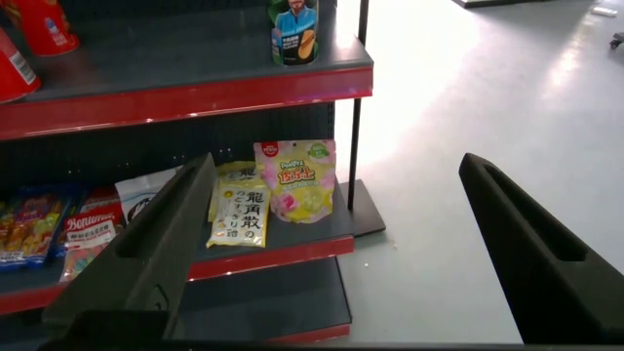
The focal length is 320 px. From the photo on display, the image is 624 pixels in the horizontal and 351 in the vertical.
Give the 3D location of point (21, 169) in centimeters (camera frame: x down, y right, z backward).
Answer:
(-2.0, -73.0, -80.5)

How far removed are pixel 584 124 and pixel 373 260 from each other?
5.690ft

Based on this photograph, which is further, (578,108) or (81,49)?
(578,108)

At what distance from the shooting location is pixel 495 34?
2773 millimetres

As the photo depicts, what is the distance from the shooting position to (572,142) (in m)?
1.90

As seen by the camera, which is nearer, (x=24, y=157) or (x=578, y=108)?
(x=24, y=157)

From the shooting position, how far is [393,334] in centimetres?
110.2

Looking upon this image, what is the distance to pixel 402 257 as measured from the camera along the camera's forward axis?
1315mm

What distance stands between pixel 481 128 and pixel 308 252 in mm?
1651

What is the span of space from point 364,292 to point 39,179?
1064 millimetres

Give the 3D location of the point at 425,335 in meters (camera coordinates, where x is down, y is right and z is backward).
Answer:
(0.542, 0.382, -1.106)

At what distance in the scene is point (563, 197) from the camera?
63.84 inches

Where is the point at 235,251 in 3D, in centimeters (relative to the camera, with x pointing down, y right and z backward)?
(16.4, -17.3, -71.7)

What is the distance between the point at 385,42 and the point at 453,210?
1.70 meters

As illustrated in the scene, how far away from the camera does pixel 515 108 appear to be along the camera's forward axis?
2092 millimetres

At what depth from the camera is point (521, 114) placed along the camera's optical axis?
6.726 ft

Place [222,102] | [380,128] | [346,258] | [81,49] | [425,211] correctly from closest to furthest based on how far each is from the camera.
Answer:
[222,102]
[81,49]
[346,258]
[425,211]
[380,128]

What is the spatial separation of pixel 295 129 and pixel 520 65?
2326mm

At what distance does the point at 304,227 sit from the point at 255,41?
424 mm

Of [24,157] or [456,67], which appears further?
[456,67]

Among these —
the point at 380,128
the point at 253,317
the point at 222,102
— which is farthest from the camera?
the point at 380,128

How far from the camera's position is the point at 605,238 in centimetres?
143.2

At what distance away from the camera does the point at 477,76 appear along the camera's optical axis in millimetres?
2309
